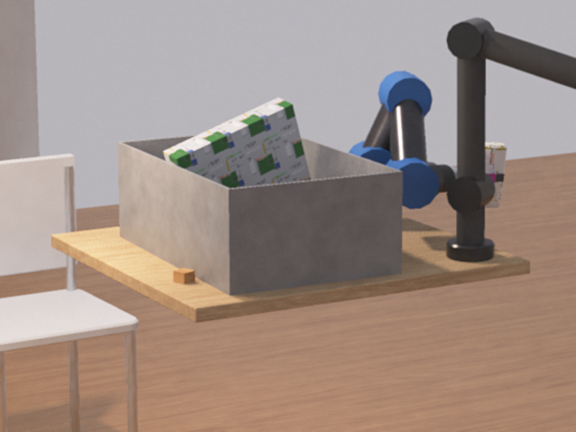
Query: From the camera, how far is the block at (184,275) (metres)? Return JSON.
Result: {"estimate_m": 4.08}
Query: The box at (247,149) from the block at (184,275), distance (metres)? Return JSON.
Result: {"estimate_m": 0.36}
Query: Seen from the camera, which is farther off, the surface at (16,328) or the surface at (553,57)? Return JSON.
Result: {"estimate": "surface at (16,328)"}
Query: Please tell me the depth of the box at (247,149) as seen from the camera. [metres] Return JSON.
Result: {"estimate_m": 4.29}
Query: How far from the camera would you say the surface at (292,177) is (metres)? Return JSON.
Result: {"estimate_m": 4.37}
